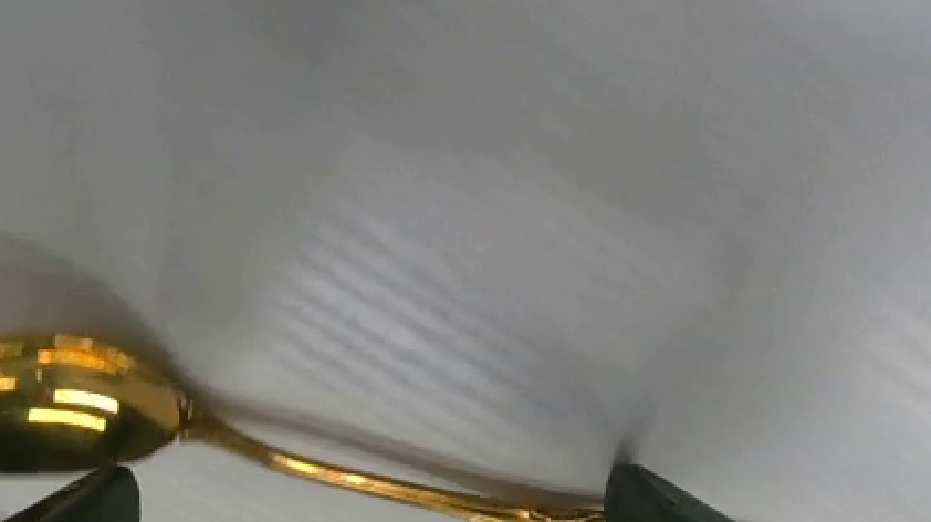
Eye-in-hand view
The left-right offset of the spoon at (350,474) with respect to the end effector is 0.4 centimetres left.
Counting only the direction the gripper points, the spoon at (350,474) is ahead of the jaw tips by 0.5 centimetres.
